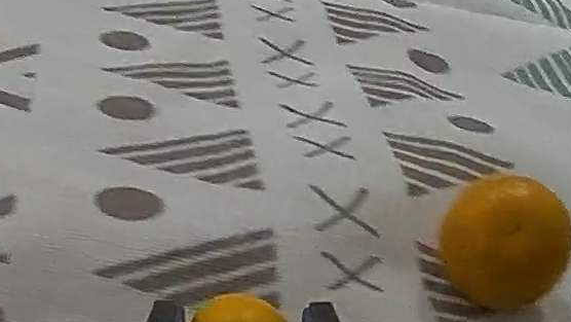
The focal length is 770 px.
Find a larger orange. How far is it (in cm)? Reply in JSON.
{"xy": [508, 234], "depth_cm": 19.8}
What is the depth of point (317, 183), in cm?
23.2
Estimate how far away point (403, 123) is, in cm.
26.8
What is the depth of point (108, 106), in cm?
24.9
